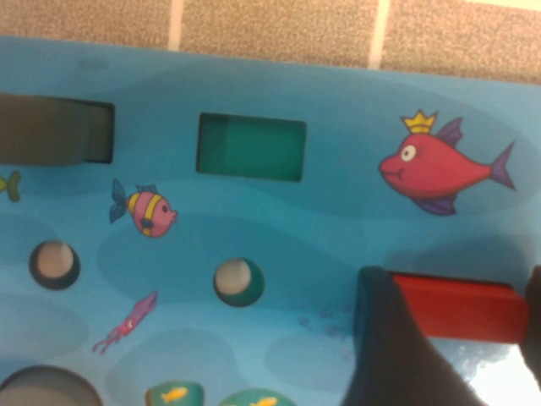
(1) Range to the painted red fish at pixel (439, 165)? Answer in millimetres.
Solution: 120 mm from the camera.
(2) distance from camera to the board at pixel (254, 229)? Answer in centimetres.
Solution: Roughly 12.4 cm from the viewpoint.
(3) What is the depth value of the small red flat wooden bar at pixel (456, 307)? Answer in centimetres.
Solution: The camera is 11.6 cm from the small red flat wooden bar at pixel (456, 307).
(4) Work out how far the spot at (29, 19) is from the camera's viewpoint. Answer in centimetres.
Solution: The camera is 12.9 cm from the spot at (29, 19).
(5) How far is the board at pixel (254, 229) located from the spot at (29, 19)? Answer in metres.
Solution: Roughly 0.078 m in a straight line.
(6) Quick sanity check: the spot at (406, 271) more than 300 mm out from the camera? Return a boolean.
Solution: false
